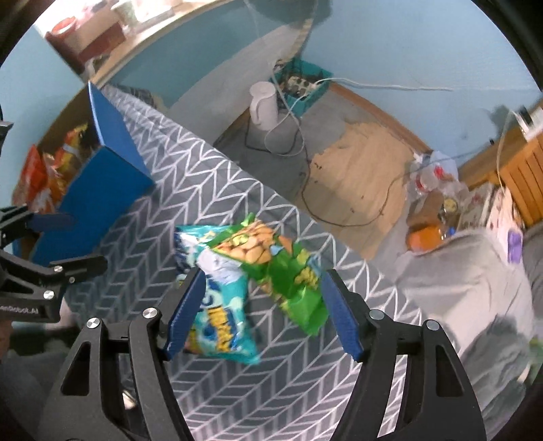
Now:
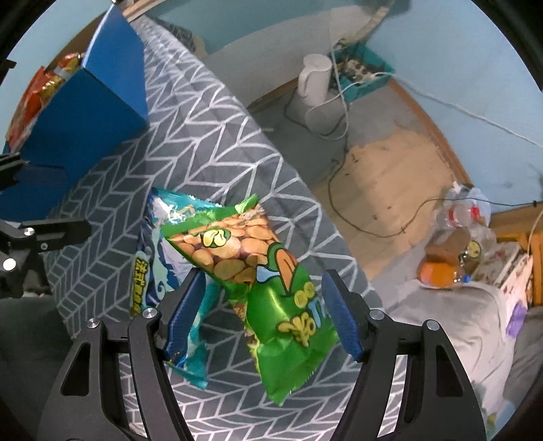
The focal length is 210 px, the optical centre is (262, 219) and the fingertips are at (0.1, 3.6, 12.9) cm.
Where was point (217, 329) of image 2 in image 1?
[253, 314]
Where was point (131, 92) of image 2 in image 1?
[135, 159]
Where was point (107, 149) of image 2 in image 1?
[123, 208]
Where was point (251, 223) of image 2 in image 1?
[257, 227]
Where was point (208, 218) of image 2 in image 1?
[228, 233]
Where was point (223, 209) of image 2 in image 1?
[234, 227]
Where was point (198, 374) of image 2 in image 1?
[251, 350]
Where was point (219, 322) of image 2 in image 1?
[253, 309]
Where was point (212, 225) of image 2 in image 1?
[233, 235]
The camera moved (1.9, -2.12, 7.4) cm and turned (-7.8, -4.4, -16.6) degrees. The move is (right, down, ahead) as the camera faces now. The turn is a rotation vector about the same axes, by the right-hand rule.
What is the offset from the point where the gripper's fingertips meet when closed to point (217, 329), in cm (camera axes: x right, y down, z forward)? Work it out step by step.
Same point in image 1: (253, 314)
Lens distortion: too large to triangulate
Estimated depth: about 15.6 cm
Right of the camera: about -3.8 cm
Down from the camera: about 9.3 cm
From the fingertips = (right, down, depth) - fingertips = (-3.8, 9.3, 15.6) - (0.1, 3.6, 12.9) = (-3.9, 5.7, 2.7) cm
Between the fingers? no
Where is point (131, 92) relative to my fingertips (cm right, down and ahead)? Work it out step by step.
Same point in image 1: (135, 159)
Lens distortion: too large to triangulate
Estimated depth: about 15.8 cm
Right of the camera: about -13.7 cm
Down from the camera: about -13.3 cm
From the fingertips = (right, down, depth) - fingertips = (-13.7, -13.3, 15.8) - (0.1, 3.6, 12.9) = (-13.8, -16.9, 2.9) cm
Between the fingers? no
